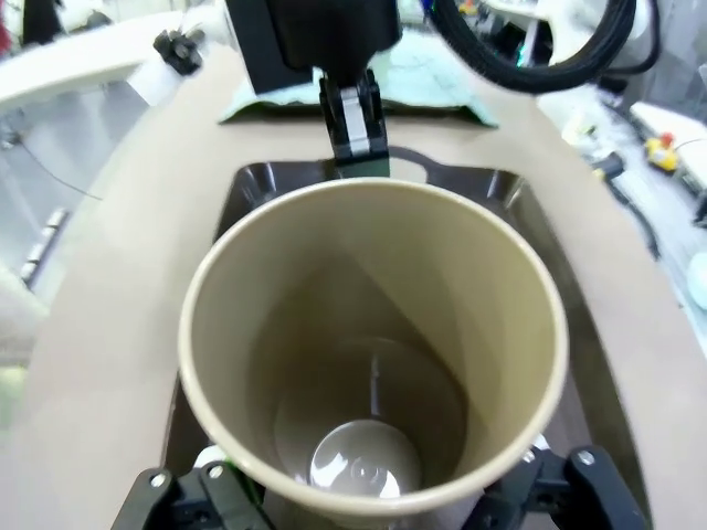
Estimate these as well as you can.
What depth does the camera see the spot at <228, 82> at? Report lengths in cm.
I'd estimate 58.7cm.
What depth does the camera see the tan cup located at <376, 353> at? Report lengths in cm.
I'd estimate 16.8cm.
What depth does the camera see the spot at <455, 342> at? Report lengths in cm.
I'd estimate 14.1cm.
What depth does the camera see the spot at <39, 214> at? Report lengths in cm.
I'd estimate 162.7cm.
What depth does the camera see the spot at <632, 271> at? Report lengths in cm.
I'd estimate 33.8cm.
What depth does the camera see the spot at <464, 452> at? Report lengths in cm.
I'd estimate 13.6cm.
